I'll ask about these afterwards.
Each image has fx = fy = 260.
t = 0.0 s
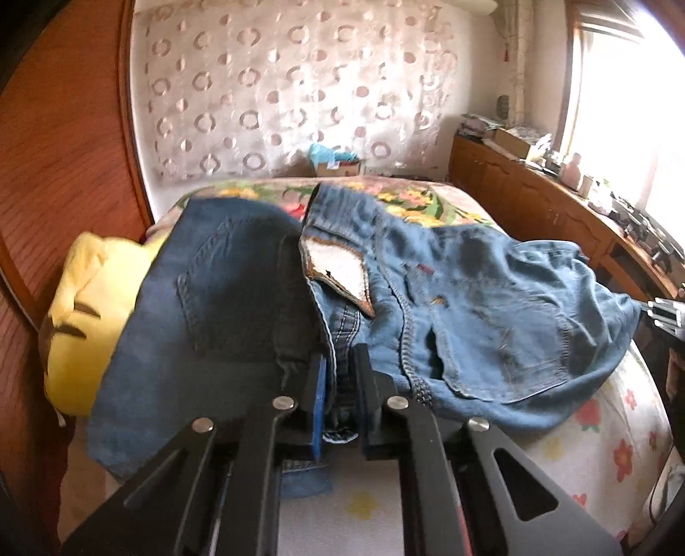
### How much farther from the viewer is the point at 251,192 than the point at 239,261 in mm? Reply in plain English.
The point at 251,192 is 871 mm farther back.

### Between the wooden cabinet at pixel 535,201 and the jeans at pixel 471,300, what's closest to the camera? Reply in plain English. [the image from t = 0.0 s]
Looks like the jeans.

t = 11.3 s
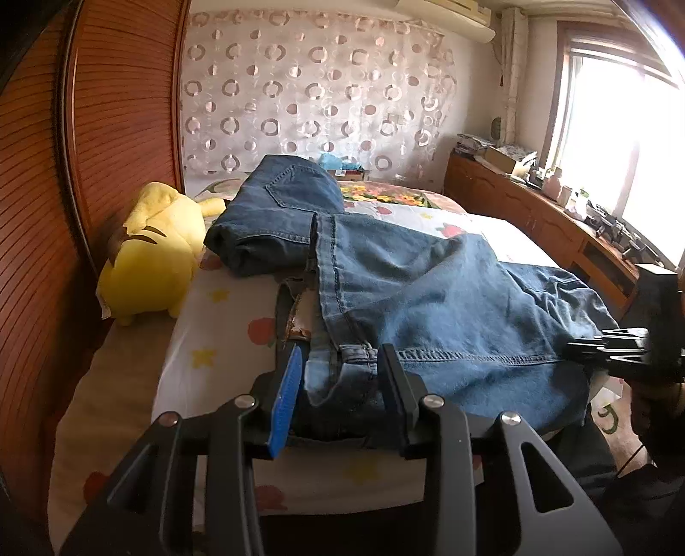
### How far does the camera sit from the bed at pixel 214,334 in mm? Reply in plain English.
Roughly 224 mm.

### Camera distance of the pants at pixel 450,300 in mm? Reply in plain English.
That's 217 mm.

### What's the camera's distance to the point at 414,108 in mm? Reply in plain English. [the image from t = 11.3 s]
About 1753 mm.

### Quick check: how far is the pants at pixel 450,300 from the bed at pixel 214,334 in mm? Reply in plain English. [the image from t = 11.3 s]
Around 216 mm, point to point.

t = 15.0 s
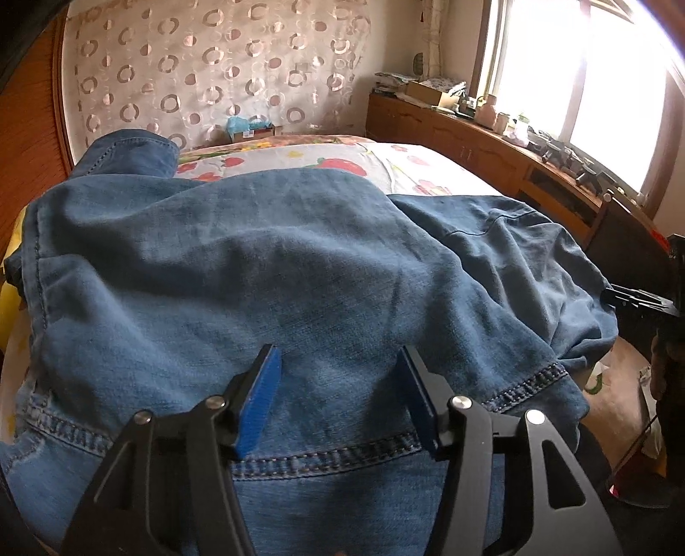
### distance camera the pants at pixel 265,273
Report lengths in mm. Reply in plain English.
About 132 mm from the camera.

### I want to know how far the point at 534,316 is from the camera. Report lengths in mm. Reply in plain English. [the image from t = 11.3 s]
229 mm from the camera.

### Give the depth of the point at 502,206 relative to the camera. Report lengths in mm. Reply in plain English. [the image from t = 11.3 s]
Roughly 1567 mm.

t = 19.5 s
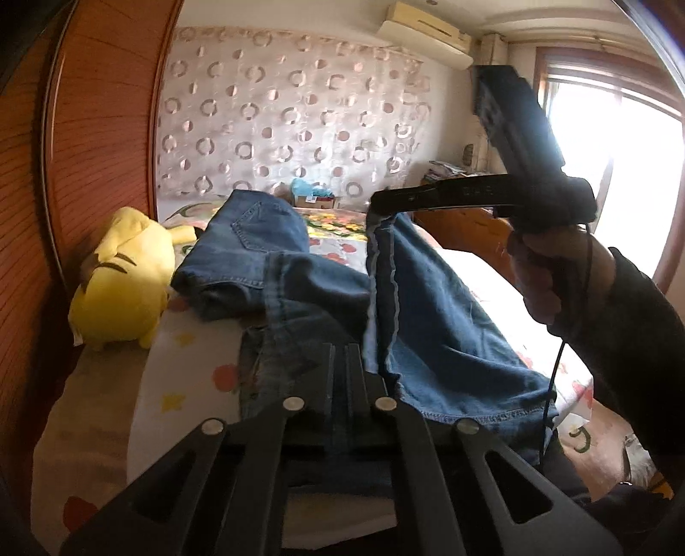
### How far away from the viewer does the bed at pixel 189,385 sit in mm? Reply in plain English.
207 mm or so.

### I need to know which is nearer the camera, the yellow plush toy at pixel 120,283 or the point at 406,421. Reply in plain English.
Pretty sure it's the point at 406,421.

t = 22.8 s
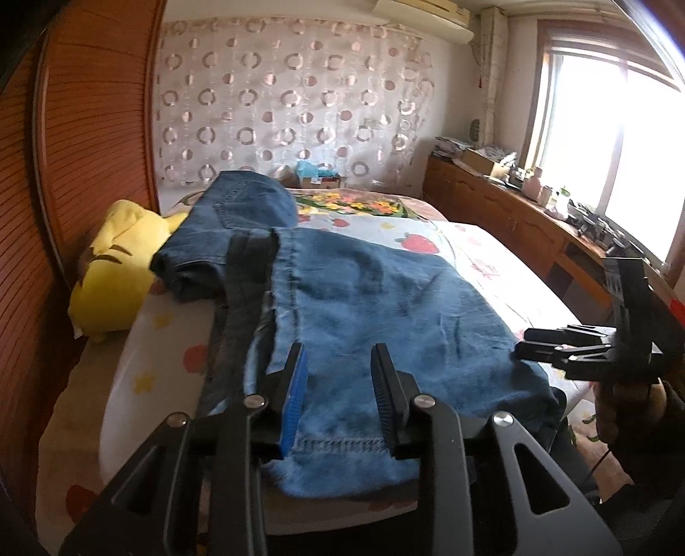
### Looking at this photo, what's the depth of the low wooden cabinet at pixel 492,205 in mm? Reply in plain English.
Roughly 1524 mm from the viewpoint.

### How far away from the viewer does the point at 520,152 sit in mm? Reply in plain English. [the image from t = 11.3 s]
Roughly 1534 mm.

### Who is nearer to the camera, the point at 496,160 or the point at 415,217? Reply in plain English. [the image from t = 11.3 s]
The nearer one is the point at 415,217.

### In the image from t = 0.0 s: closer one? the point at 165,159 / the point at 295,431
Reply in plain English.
The nearer one is the point at 295,431.

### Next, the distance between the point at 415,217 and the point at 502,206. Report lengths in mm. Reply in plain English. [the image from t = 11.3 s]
roughly 1538 mm

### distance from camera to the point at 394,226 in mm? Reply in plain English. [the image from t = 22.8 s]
Maybe 509 mm.

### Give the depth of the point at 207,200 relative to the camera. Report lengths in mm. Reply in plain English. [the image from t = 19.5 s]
It's about 1881 mm away.

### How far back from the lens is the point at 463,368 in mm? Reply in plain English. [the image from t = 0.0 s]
The camera is 171 mm from the point at 463,368.

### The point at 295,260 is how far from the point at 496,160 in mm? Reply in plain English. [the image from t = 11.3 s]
Around 2014 mm, point to point.

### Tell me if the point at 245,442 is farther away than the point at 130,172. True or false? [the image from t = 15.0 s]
false

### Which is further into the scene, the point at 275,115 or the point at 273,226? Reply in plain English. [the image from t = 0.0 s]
That's the point at 275,115.

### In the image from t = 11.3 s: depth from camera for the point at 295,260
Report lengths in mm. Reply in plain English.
Maybe 299 mm.

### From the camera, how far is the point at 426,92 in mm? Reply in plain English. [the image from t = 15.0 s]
Around 1388 mm.

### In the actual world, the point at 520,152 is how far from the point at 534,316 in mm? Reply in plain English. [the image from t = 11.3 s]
Just about 2085 mm.

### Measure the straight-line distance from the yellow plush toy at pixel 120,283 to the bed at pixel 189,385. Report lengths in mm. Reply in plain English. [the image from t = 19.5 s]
I get 357 mm.

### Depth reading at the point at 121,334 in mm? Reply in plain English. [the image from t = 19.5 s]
I'd estimate 388 mm.

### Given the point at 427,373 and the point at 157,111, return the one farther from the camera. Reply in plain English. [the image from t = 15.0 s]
Probably the point at 157,111.

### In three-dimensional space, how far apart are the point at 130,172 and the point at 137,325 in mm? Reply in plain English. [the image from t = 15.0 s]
Approximately 233 mm.

